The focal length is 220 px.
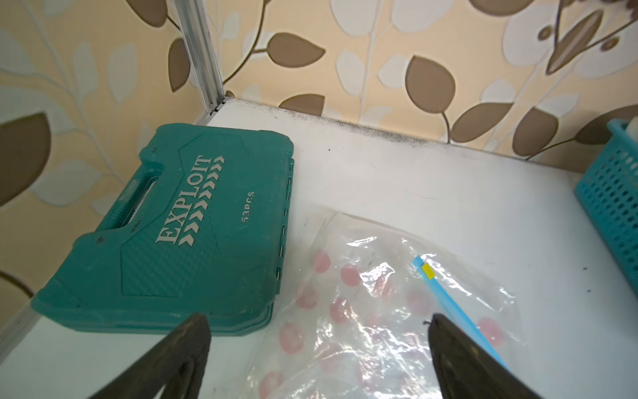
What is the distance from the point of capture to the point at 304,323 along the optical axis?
23.3 centimetres

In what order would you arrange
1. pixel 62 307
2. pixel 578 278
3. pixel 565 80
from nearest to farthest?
pixel 62 307
pixel 578 278
pixel 565 80

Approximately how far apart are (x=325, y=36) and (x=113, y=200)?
1.365ft

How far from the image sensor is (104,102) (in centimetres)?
28.1

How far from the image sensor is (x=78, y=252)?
20.2 centimetres

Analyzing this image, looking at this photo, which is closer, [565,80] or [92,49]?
[92,49]

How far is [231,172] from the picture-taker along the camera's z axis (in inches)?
10.91

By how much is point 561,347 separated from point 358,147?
354 mm

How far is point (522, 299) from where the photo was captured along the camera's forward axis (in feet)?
0.889

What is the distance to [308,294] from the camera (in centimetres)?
25.0

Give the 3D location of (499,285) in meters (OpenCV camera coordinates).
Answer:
(0.228, 0.102, 0.278)

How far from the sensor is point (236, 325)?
0.186 meters

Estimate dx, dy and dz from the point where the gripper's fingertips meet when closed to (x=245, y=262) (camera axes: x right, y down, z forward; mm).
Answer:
(-69, 6, 116)

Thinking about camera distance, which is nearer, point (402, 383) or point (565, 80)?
point (402, 383)

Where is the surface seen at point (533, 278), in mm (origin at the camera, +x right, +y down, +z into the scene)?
(280, 97, 288)

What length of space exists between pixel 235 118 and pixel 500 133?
0.525m

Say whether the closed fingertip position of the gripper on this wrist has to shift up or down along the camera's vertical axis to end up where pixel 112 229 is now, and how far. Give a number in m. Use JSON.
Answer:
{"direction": "up", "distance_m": 0.022}

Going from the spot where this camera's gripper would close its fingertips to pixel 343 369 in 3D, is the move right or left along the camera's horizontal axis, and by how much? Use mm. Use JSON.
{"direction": "right", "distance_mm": 24}

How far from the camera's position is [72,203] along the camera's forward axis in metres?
0.268

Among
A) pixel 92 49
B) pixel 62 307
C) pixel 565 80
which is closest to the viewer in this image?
pixel 62 307

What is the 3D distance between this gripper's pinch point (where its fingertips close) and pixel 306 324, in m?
0.155

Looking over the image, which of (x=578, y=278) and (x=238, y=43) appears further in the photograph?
(x=238, y=43)

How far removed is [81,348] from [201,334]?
225 millimetres

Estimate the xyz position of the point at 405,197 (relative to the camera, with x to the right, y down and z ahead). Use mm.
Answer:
(139, -2, 353)

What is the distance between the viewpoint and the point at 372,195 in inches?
13.74

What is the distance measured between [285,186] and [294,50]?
276 millimetres
